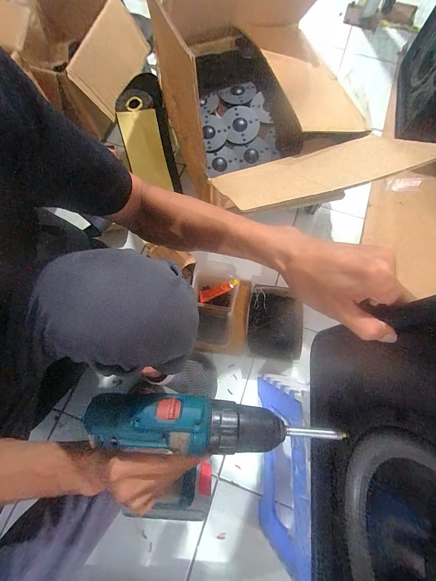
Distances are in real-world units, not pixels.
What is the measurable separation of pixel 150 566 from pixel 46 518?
30.1 cm

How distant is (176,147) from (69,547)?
0.947 m

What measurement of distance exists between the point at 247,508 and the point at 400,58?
1.617 metres

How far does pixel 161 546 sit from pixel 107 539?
0.376ft

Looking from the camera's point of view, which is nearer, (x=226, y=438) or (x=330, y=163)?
(x=226, y=438)

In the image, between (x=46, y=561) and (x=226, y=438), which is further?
(x=46, y=561)

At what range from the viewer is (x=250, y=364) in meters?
0.615

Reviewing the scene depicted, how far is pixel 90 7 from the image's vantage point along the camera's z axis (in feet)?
2.510

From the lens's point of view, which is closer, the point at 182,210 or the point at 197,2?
the point at 182,210

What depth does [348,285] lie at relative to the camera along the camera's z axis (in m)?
0.194

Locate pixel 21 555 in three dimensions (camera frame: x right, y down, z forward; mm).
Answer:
(-256, 345, 312)

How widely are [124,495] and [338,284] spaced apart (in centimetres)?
27.1

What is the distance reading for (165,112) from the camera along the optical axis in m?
0.708

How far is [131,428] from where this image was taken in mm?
214

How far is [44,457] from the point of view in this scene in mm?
271

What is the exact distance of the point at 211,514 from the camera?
532 mm

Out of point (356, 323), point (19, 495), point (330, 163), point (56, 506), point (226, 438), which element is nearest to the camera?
point (356, 323)

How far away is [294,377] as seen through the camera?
0.594 m

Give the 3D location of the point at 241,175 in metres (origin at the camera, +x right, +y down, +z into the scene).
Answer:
(0.052, -0.250, 0.520)

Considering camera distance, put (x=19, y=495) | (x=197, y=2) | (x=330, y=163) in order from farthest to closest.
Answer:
(x=197, y=2), (x=330, y=163), (x=19, y=495)

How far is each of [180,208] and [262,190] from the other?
0.284 m

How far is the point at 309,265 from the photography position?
0.212 meters

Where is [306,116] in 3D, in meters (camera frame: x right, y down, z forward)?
(0.246, -0.484, 0.665)
